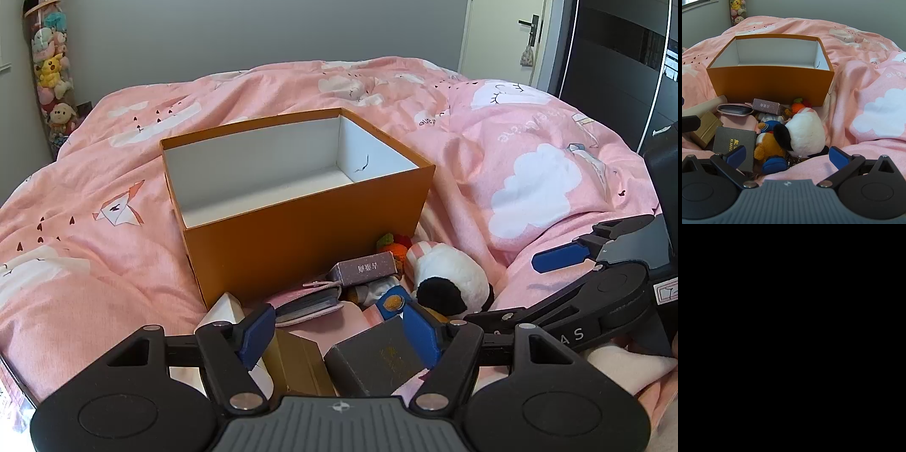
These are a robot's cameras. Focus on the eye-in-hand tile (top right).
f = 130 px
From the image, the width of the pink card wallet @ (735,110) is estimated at 2.5 cm.
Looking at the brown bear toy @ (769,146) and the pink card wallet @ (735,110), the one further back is the pink card wallet.
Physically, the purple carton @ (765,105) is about 6.9 cm in length.
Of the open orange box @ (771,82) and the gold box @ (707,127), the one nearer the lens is the gold box.
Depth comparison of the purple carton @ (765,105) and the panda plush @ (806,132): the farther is the purple carton.
